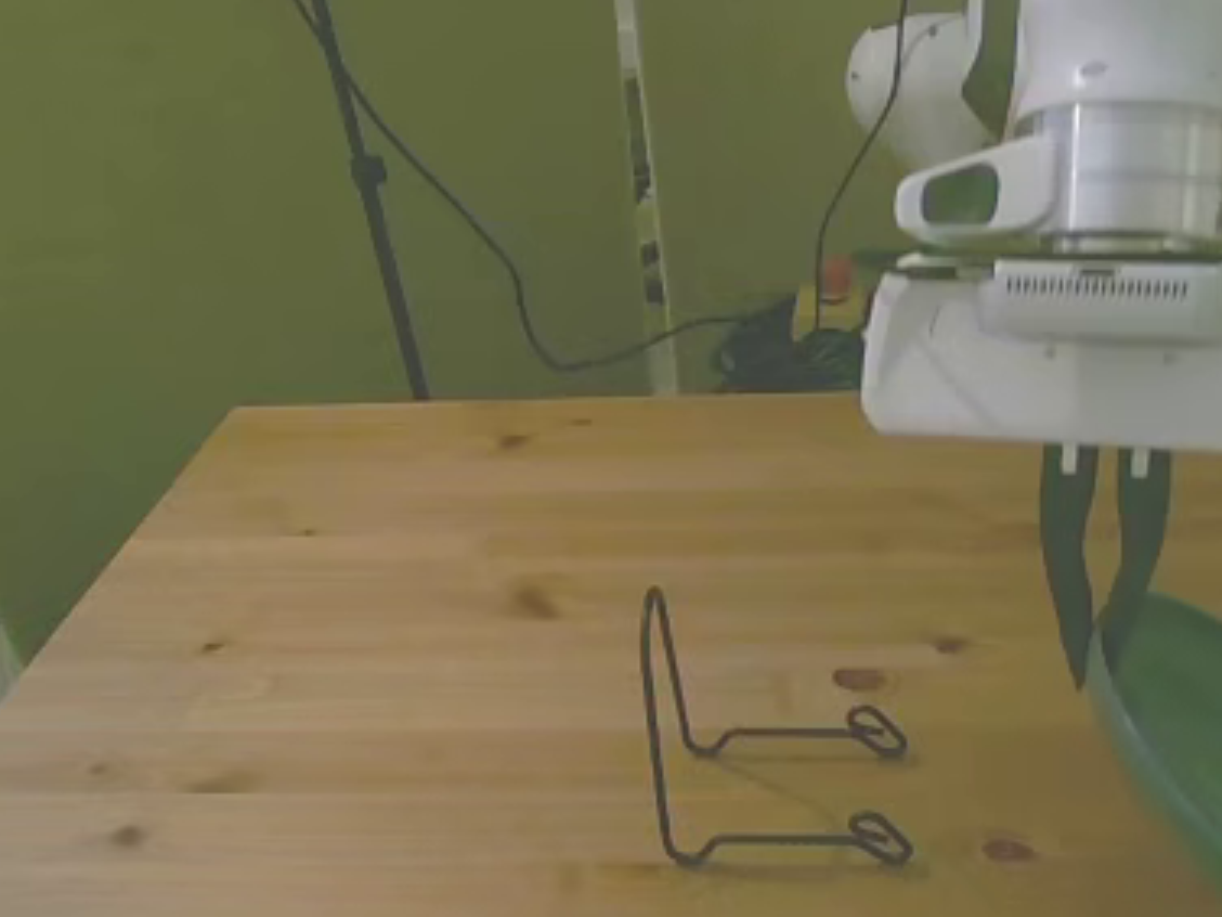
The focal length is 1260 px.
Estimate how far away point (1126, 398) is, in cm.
48.6
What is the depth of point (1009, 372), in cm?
50.0
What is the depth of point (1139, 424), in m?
0.48
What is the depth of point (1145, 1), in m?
0.45
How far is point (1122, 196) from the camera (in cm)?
45.7
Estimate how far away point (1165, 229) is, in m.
0.46
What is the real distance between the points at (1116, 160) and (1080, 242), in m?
0.03
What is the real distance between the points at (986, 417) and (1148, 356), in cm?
6.7
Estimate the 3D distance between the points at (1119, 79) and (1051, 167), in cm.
3.8
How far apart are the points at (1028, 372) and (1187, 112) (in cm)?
11.1
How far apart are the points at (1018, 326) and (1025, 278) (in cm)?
2.0
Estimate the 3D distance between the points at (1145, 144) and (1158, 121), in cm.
0.9
